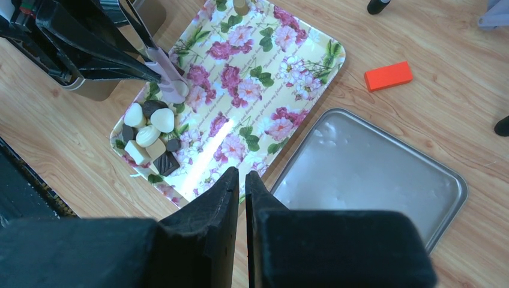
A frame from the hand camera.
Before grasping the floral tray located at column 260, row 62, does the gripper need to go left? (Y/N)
N
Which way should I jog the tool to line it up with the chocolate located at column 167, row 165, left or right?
left
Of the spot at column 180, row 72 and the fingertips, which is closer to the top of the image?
the spot at column 180, row 72
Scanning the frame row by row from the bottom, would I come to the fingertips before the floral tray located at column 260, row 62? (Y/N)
Y
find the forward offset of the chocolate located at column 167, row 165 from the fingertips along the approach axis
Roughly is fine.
approx. 115 millimeters
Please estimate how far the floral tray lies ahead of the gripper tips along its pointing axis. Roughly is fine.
approx. 230 millimeters
